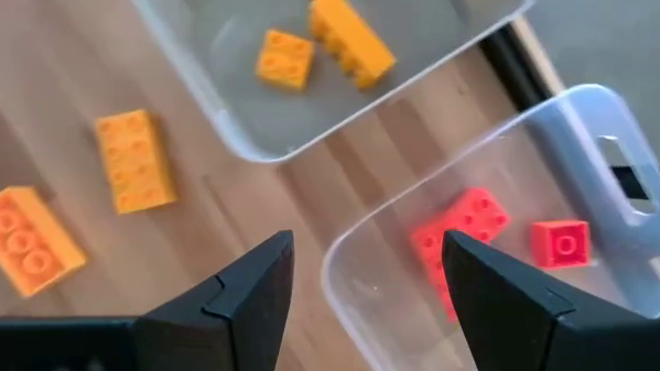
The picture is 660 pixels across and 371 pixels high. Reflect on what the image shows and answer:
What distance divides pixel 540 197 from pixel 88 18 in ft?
1.18

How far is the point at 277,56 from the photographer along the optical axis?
0.24 metres

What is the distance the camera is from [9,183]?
24.7 centimetres

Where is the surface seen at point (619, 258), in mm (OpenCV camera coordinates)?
(225, 57, 269)

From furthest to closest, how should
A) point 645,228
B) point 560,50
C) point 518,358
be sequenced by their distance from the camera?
point 560,50 → point 645,228 → point 518,358

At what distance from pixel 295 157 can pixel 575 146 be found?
19.5 centimetres

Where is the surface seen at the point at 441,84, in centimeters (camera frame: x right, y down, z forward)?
(8.5, -7.7, 26.9)

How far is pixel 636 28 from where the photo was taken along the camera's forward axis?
1172mm

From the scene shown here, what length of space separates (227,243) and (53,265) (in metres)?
0.11

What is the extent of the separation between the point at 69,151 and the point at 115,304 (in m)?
0.11

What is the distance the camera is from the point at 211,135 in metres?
0.26

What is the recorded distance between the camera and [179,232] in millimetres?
257

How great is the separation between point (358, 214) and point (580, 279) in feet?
0.61

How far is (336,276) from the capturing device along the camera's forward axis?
0.27m

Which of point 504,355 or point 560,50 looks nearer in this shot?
point 504,355

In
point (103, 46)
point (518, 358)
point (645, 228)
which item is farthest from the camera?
point (103, 46)

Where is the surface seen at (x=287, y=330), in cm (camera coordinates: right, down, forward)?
(-3.2, 10.7, 26.4)

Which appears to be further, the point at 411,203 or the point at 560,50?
the point at 560,50

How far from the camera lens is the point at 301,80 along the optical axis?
240 mm

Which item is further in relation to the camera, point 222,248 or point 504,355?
point 222,248

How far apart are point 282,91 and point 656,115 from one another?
1.48 metres

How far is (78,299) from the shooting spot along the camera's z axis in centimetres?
25.2

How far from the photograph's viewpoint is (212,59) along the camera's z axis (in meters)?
0.26
